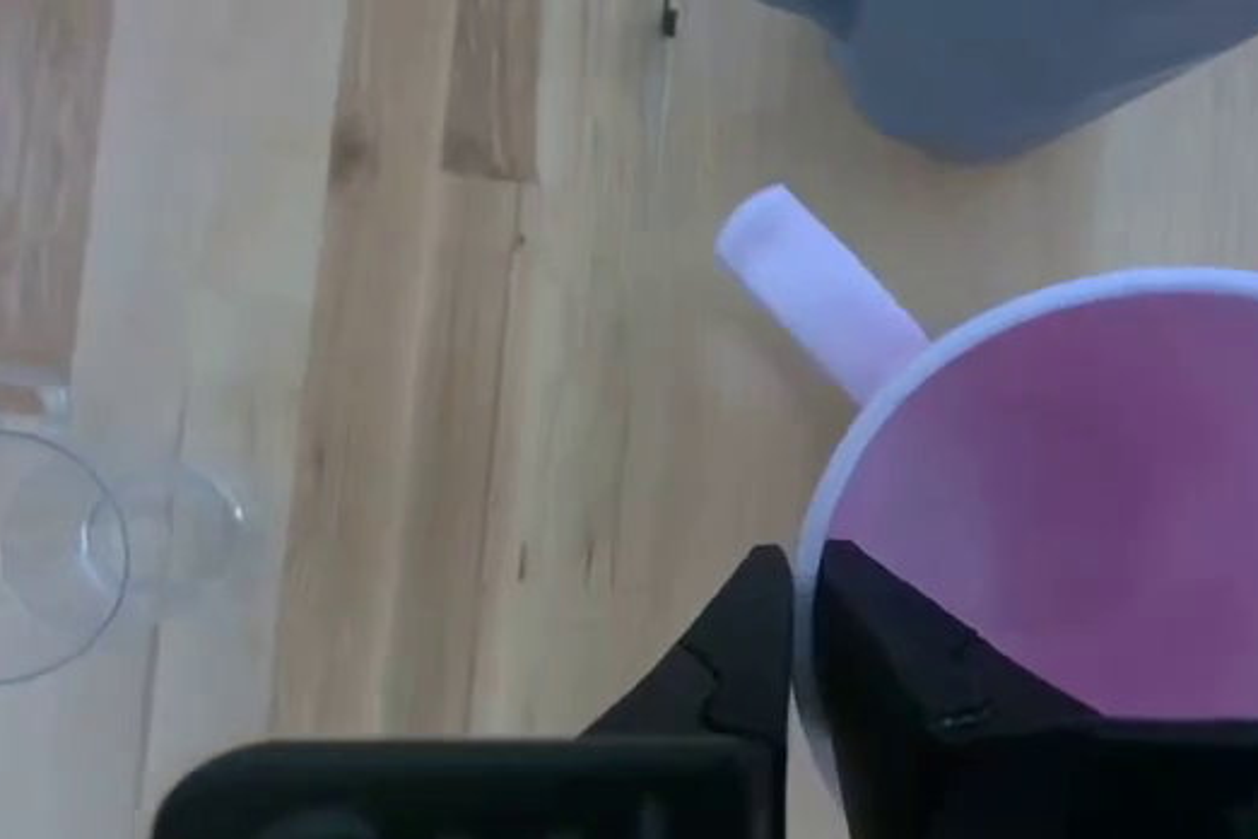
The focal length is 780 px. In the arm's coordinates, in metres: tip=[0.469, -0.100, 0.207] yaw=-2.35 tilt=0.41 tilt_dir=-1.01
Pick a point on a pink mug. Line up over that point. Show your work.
Pink mug: at (1160, 468)
Spot straight below the gripper: (692, 500)
Offset right in the image ≈ 0.064 m
Offset up in the image ≈ 0.014 m
Image right, in the arm's axes = (cos(yaw), sin(yaw)) = (cos(-2.35), sin(-2.35)) = (-0.703, -0.711)
Image up, in the arm's axes = (-sin(yaw), cos(yaw)) = (0.711, -0.703)
Move = offset right × image right + offset up × image up = 0.064 × (-0.703, -0.711) + 0.014 × (0.711, -0.703) = (-0.035, -0.055) m
Target = tip + move = (0.469, -0.100) + (-0.035, -0.055) = (0.434, -0.155) m
Distance to move = √((-0.035)² + (-0.055)²) = 0.065 m
Lined up to begin with (within 0.02 m)? 0.065 ≥ 0.02, so no
